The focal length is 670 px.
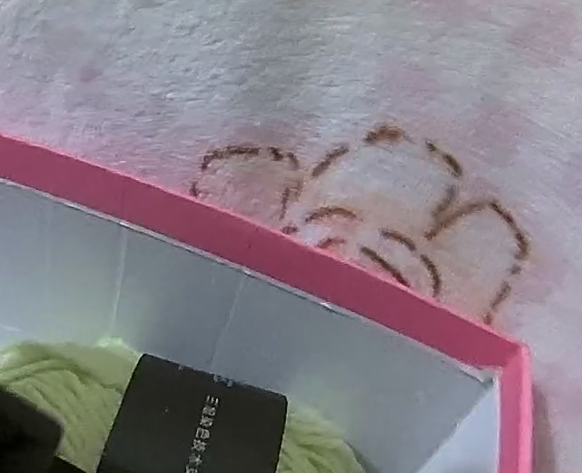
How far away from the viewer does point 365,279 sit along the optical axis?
17.4 centimetres

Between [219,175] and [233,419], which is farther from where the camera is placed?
[219,175]

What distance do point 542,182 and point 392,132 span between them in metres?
0.041

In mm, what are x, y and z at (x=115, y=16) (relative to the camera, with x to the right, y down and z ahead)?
(-44, -60, 170)

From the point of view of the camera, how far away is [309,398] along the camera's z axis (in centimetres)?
20.2

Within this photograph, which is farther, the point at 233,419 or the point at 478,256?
the point at 478,256

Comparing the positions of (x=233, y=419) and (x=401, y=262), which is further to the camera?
(x=401, y=262)

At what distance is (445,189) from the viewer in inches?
6.94

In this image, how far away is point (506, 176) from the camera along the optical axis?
17.1cm

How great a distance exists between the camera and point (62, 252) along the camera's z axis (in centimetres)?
19.3

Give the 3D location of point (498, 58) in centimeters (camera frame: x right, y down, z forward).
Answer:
(5.1, -4.6, 15.9)

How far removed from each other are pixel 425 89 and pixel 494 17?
0.026 m

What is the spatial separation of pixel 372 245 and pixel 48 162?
9.0 cm

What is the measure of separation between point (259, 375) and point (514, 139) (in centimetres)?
10.2

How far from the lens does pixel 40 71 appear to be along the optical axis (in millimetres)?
181

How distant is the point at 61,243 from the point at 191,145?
0.160 ft

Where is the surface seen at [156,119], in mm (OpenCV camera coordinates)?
(-35, -33, 182)

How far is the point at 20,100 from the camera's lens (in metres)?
0.187

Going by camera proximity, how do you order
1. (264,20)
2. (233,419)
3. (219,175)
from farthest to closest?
(219,175) > (264,20) > (233,419)

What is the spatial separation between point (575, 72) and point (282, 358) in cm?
11.4

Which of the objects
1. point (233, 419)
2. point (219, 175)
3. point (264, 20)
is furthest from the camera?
point (219, 175)

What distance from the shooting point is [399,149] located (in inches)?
6.87

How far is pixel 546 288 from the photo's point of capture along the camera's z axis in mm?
179
